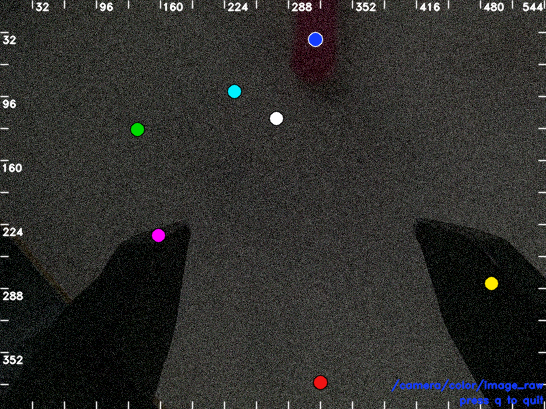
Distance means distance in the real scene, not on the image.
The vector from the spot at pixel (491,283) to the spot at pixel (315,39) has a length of 11.5 cm.
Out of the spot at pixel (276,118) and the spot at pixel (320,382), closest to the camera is the spot at pixel (320,382).
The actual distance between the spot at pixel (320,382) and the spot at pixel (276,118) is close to 10.7 cm.
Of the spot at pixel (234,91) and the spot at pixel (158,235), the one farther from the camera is the spot at pixel (234,91).
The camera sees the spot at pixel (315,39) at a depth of 13.9 cm.
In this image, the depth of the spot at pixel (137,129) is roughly 14.6 cm.
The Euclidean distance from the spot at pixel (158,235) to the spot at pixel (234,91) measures 8.9 cm.
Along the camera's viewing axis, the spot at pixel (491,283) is 6.6 cm out.
